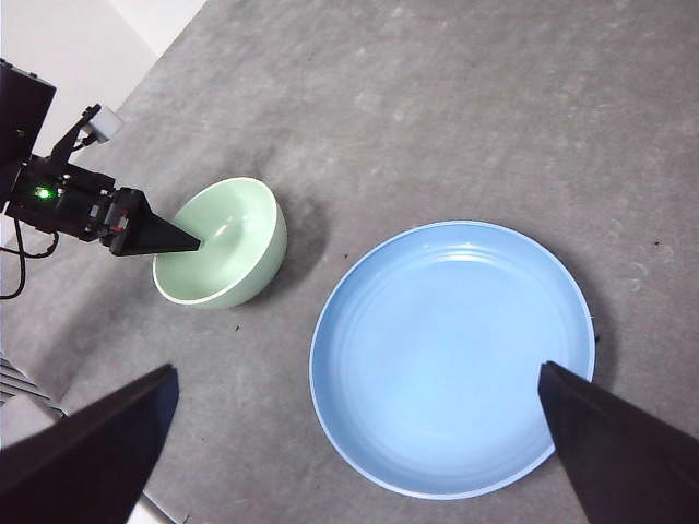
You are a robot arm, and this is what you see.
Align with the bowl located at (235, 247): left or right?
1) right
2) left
2
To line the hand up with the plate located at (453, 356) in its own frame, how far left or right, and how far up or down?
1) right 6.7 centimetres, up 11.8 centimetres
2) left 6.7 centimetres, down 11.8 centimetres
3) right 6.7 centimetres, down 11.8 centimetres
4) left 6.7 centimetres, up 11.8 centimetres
3
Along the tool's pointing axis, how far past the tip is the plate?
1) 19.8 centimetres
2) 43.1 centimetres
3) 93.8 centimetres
1
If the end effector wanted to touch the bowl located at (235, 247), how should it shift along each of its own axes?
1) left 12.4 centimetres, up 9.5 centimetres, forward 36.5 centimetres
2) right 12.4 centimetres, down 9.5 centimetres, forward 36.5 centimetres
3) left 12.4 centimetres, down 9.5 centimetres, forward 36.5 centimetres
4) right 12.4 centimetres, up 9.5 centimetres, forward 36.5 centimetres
3
